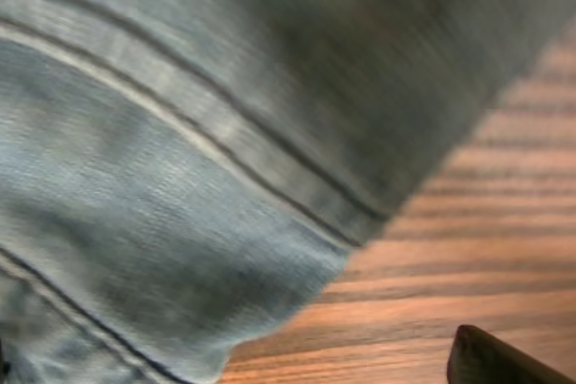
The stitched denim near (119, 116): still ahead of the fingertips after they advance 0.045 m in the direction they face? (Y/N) N
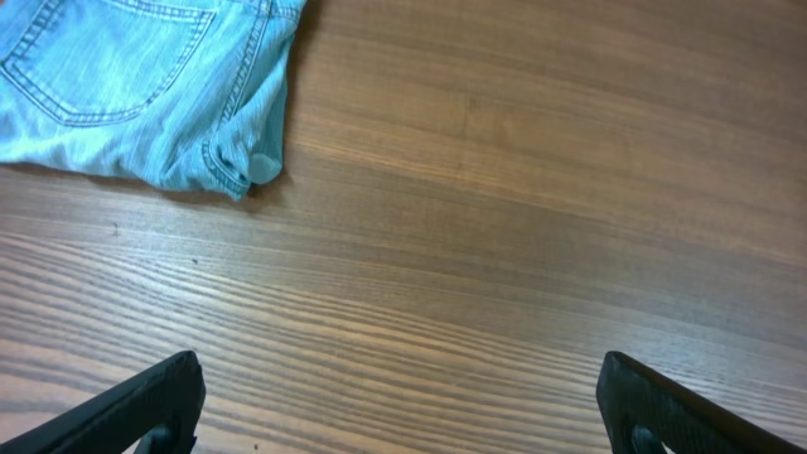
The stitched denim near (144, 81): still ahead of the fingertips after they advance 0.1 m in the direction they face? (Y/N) Y
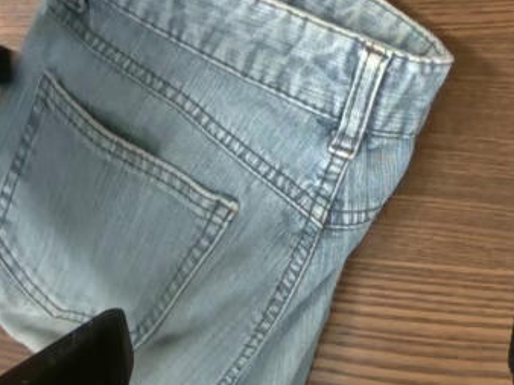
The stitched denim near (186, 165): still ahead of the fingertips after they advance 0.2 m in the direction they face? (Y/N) N
